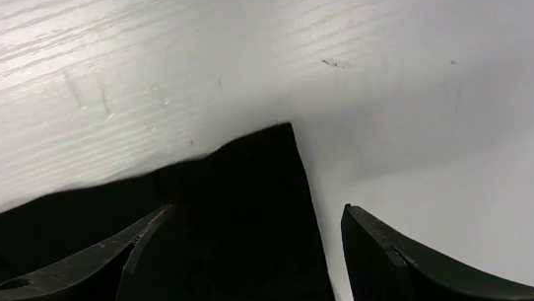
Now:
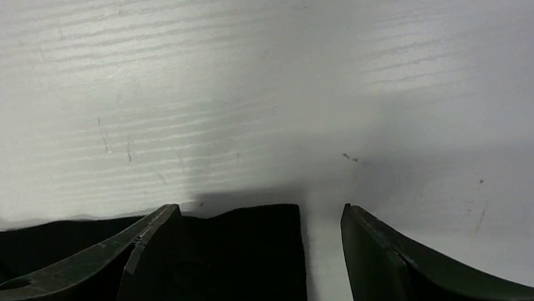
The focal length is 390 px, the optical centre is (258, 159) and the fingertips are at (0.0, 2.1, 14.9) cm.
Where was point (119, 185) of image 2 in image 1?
[101, 141]
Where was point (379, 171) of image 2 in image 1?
[361, 71]
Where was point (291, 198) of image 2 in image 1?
[281, 116]
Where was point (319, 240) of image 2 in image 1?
[316, 152]
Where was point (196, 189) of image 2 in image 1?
[184, 128]
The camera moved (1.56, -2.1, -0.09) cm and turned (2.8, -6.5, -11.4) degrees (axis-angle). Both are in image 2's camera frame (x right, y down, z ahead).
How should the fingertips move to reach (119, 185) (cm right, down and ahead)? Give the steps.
Match in image 1: (101, 141)
Lens distortion: small
Corrected for the turn = (101, 141) rotated by (-2.8, 6.5, 11.4) degrees = (155, 135)
Shift in y = 135 - 185 = -50 px
Pixels from centre = 135 - 159 = -24 px
Depth = (focal length · move down - pixels from centre · move ahead) / shift = (390 · (-2.1) - (-24) · (-0.09)) / (-50) = (-819 - 2.16) / (-50) = -821.16 / (-50) = 16.4 cm
Right of the camera = (x - centre x) · depth / focal length = (119 - 258) · 16.4 / 390 = -5.8 cm
Down from the camera = (y - centre y) · depth / focal length = (185 - 159) · 16.4 / 390 = 1.1 cm
Offset = (right, down, depth) - fingertips = (-5.8, 1.1, 16.4) - (0.0, 2.1, 14.9) = (-5.8, -1.0, 1.5) cm
Between the fingers? no
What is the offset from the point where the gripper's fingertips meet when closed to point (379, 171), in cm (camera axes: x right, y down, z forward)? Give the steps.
Match in image 1: (361, 71)
Lens distortion: small
Corrected for the turn = (361, 71) rotated by (-2.8, 6.5, 11.4) degrees = (423, 115)
Shift in y = 115 - 171 = -56 px
Pixels from centre = 115 - 159 = -44 px
Depth = (focal length · move down - pixels from centre · move ahead) / shift = (390 · (-2.1) - (-44) · (-0.09)) / (-56) = (-819 - 3.96) / (-56) = -822.96 / (-56) = 14.7 cm
Right of the camera = (x - centre x) · depth / focal length = (379 - 258) · 14.7 / 390 = 4.6 cm
Down from the camera = (y - centre y) · depth / focal length = (171 - 159) · 14.7 / 390 = 0.5 cm
Offset = (right, down, depth) - fingertips = (4.6, 0.5, 14.7) - (0.0, 2.1, 14.9) = (4.6, -1.6, -0.2) cm
Between the fingers? maybe
